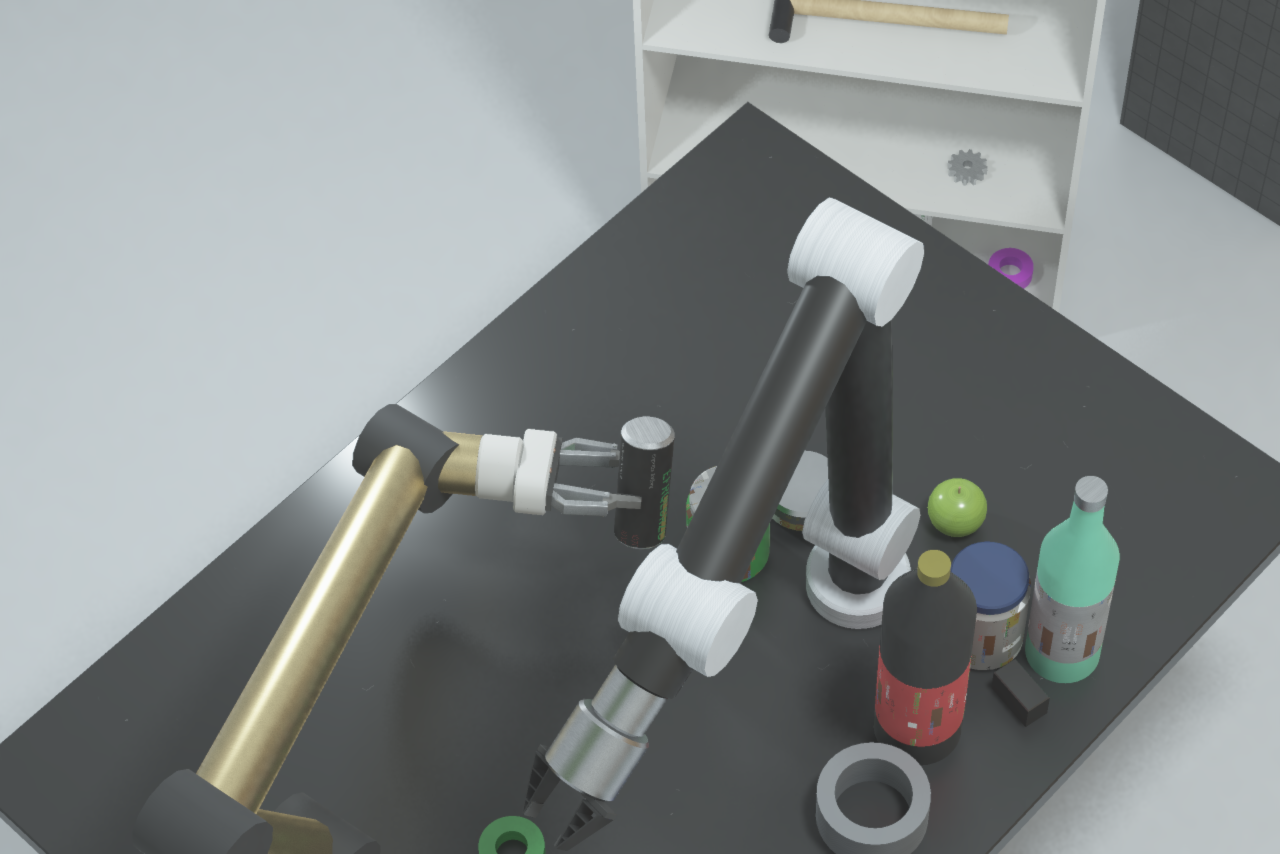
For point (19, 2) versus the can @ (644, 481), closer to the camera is the can @ (644, 481).
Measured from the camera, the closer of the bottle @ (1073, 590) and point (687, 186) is the bottle @ (1073, 590).
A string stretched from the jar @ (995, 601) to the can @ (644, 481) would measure 37 centimeters.
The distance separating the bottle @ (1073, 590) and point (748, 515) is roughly 48 centimeters.
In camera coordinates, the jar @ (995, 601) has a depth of 291 centimeters.
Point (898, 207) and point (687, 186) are 24 centimeters apart.
